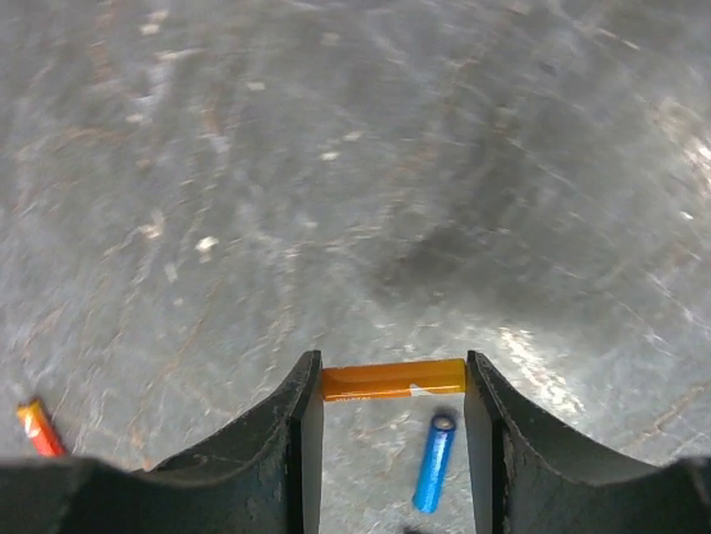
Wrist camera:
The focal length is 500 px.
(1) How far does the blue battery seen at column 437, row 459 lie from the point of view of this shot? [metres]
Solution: 0.187 m
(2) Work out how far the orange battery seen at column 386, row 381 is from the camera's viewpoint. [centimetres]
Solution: 14.5 cm
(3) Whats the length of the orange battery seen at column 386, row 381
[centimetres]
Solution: 3.5 cm
